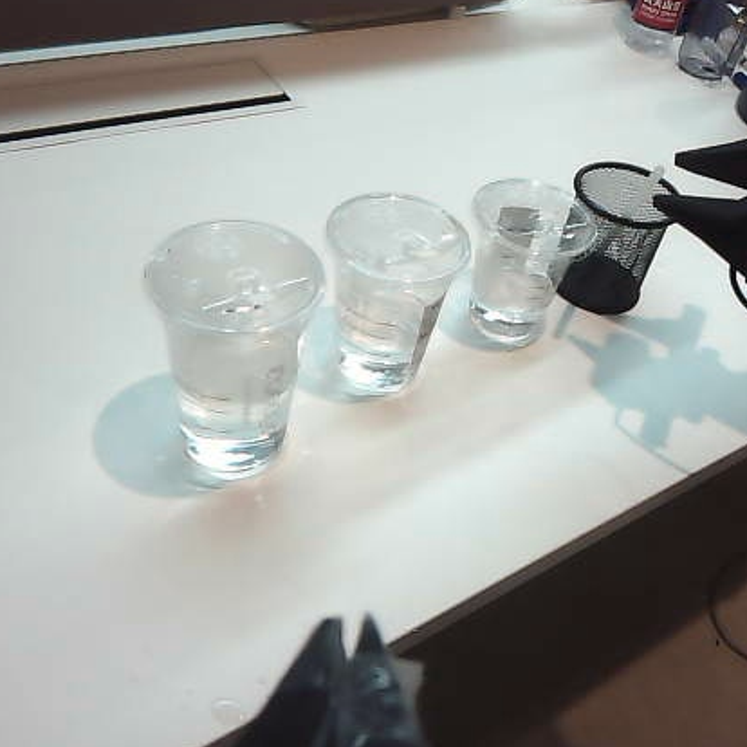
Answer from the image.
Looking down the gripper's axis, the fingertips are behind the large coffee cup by 30 centimetres.
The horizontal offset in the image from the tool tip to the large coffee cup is 9 centimetres left.
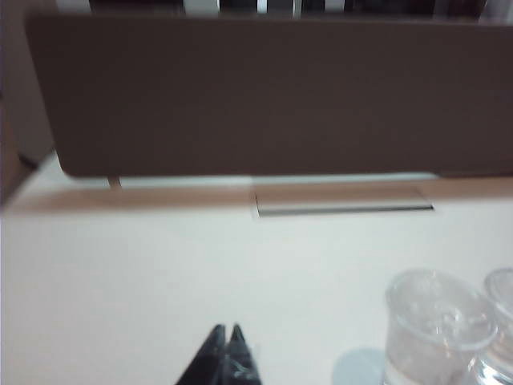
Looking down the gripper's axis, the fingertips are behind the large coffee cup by 16 centimetres.
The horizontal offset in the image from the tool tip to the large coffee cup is 16 centimetres right.
